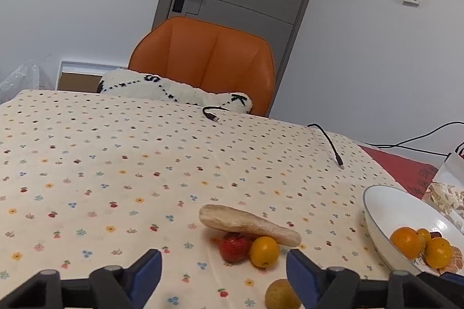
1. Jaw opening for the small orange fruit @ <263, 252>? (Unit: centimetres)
I'd put it at 2.4 cm.
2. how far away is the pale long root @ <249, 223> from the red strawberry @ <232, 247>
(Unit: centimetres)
Around 2.3 cm, point to point.
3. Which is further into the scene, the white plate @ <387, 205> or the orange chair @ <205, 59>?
The orange chair is further.
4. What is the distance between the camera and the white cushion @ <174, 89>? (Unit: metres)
Roughly 0.850 m from the viewpoint.
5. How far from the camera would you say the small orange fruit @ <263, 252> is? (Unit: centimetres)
Estimated at 22.9 cm.
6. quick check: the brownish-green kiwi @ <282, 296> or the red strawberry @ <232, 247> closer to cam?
The brownish-green kiwi, by the look of it.
